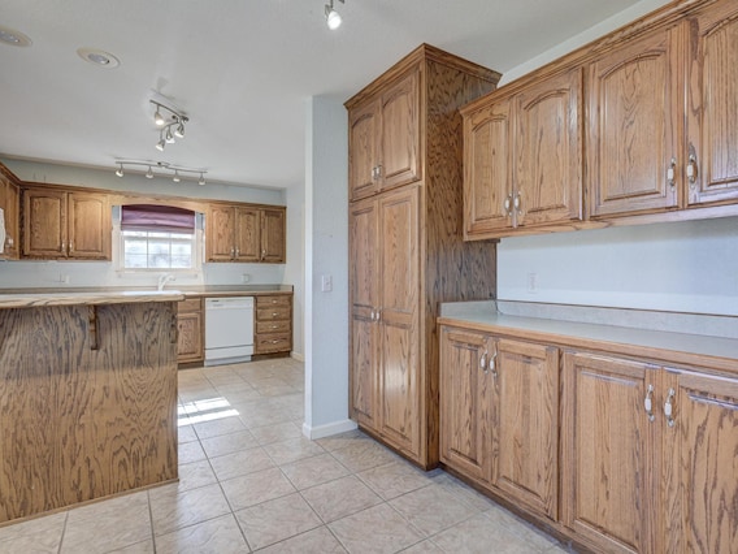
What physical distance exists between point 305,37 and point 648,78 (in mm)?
1708

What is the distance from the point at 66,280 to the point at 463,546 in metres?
5.35

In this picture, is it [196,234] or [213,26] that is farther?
[196,234]

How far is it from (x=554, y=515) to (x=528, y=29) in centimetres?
243

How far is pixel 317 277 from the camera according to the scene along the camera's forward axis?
3.03 metres

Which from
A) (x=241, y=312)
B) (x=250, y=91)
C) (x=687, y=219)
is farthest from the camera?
(x=241, y=312)

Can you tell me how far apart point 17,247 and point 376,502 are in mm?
4801

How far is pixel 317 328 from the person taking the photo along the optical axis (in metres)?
3.04

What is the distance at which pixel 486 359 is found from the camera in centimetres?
207

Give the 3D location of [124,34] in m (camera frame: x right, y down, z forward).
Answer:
(-1.33, -1.32, 2.25)

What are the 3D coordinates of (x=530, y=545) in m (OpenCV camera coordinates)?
(0.72, 1.19, 1.76)

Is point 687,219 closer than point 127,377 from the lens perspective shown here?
Yes

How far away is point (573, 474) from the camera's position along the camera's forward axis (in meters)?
1.66

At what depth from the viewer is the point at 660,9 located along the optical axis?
59.5 inches

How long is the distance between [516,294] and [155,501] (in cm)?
240

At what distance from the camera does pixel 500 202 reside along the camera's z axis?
2208 millimetres

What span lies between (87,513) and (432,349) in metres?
2.01

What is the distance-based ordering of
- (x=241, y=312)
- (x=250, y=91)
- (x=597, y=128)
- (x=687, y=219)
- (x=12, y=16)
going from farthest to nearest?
(x=241, y=312)
(x=250, y=91)
(x=12, y=16)
(x=597, y=128)
(x=687, y=219)

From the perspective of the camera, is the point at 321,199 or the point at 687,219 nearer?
the point at 687,219

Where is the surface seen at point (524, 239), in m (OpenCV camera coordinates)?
(0.99, -0.23, 2.51)

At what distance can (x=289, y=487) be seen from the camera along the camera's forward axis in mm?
2329

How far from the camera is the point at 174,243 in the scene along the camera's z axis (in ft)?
18.7

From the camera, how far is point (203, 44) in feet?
7.70
